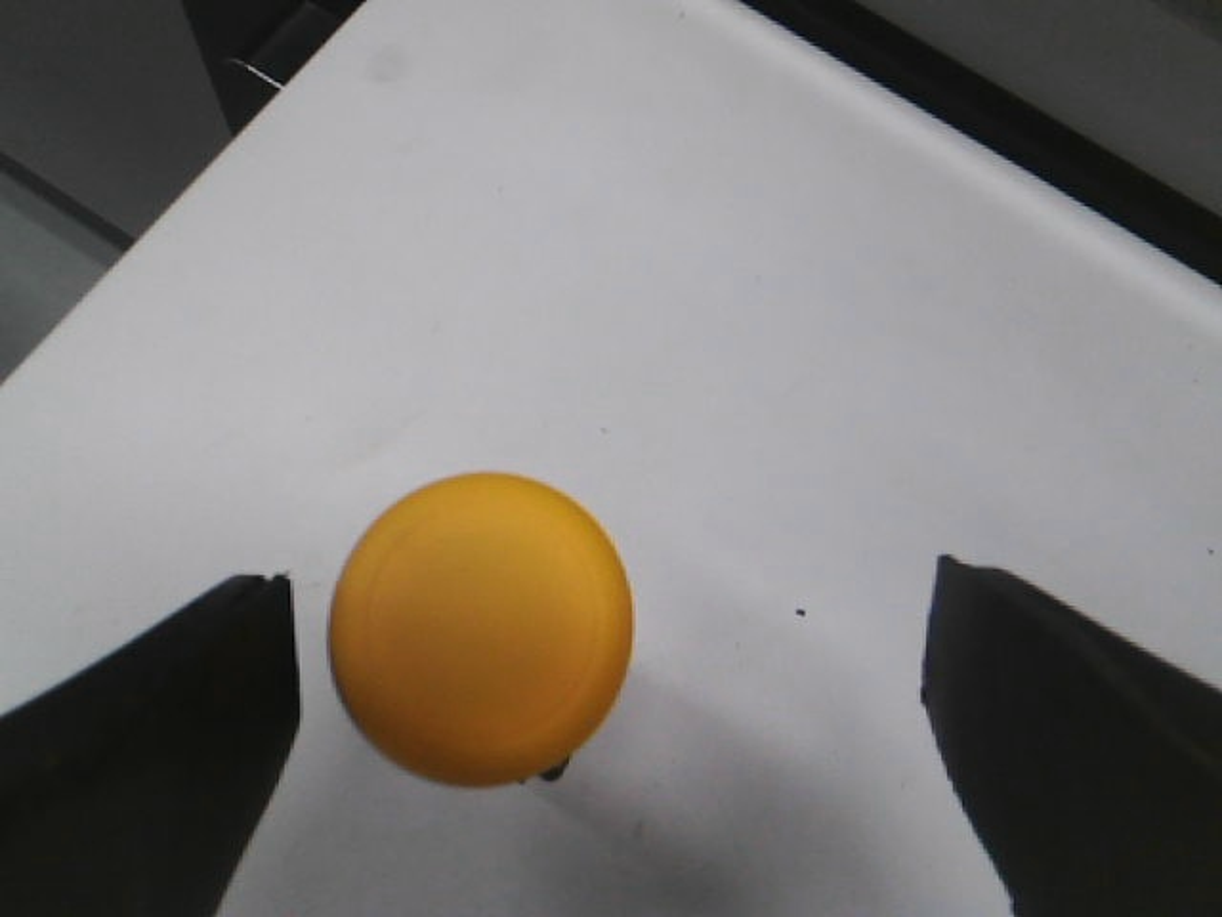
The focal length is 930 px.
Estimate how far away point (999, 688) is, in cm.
9.3
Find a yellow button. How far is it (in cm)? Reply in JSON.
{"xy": [482, 610], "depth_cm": 11.8}
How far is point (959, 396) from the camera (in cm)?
22.4
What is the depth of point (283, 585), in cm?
9.8
